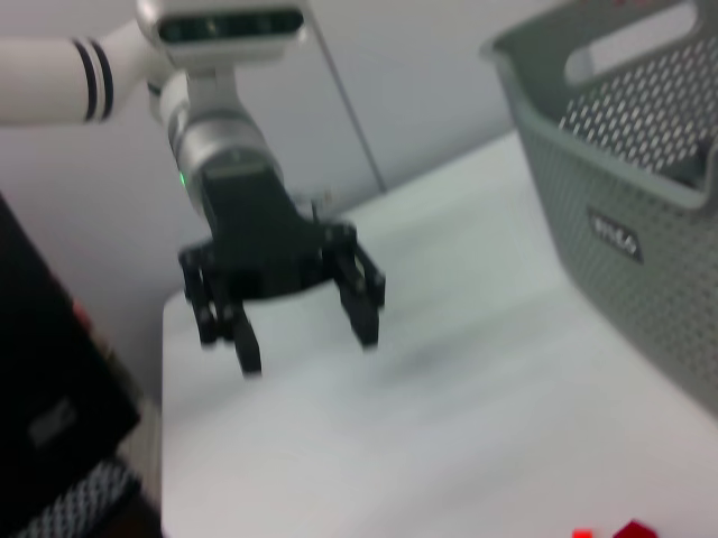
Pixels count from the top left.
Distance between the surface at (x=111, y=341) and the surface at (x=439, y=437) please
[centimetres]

Around 57.7 centimetres

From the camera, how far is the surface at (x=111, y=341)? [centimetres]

Around 89.4 centimetres

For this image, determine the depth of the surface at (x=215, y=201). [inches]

Around 16.7 inches

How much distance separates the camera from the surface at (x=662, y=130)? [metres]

Around 0.568 metres

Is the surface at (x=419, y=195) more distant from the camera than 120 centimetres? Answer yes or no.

No

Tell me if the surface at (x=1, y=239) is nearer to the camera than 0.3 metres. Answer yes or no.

No

